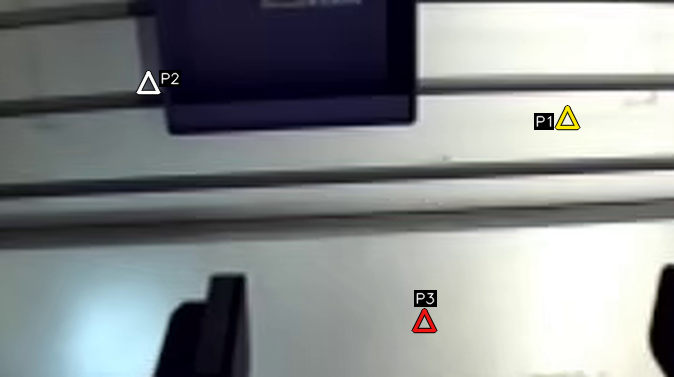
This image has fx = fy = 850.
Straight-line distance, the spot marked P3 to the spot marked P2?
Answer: Measured in 3D, the distance from the spot marked P3 to the spot marked P2 is 21.1 centimetres.
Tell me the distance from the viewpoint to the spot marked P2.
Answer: From the lens, the spot marked P2 is about 43.9 centimetres away.
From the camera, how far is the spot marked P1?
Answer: Measured from the camera, the spot marked P1 is 45.8 centimetres away.
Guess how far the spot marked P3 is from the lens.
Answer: The distance between the lens and the spot marked P3 is 49.8 centimetres.
